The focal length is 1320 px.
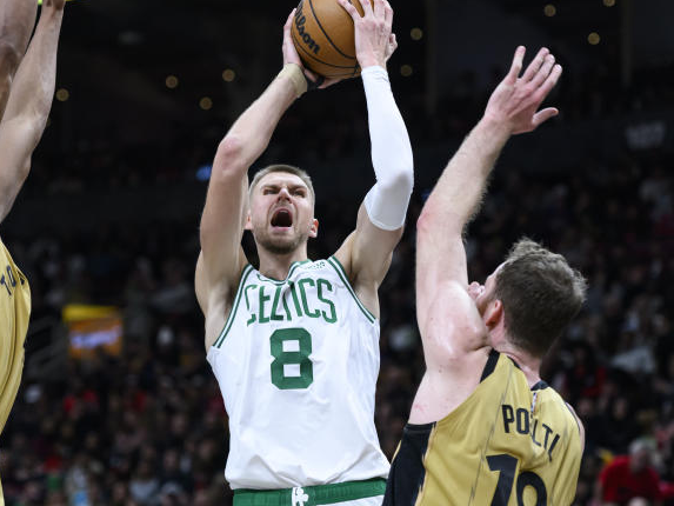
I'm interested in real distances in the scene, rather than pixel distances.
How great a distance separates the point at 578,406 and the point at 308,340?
8.97 meters

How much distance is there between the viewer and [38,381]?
2183cm

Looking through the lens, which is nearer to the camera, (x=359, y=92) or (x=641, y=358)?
(x=641, y=358)

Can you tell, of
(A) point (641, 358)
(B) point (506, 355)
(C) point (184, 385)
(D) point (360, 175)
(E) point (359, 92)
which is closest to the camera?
(B) point (506, 355)

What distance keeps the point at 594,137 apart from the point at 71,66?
12.0 metres

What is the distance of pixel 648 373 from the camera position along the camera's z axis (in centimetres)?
1383

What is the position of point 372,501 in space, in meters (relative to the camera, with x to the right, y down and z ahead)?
(0.12, 0.85, 4.51)

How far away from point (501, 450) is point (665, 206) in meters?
15.2

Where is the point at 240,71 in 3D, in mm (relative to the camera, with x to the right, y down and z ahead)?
(-1854, -3492, 25312)

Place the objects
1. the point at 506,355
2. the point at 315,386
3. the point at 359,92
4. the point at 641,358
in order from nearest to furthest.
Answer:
the point at 506,355
the point at 315,386
the point at 641,358
the point at 359,92

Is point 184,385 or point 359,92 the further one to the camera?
point 359,92

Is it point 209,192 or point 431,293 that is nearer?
point 431,293

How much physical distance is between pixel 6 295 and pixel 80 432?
1377 centimetres

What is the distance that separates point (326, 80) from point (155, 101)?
26.0 meters

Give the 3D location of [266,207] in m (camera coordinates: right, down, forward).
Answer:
(-0.26, -0.17, 4.85)

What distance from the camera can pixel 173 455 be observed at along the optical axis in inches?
586

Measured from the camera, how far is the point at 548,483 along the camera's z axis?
11.6 feet

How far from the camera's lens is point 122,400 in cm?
1806

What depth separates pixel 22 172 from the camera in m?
4.62

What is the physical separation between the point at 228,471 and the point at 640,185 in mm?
15221

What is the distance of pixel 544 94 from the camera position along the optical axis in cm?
367

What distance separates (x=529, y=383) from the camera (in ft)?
11.7

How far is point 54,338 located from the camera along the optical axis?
22.8 metres
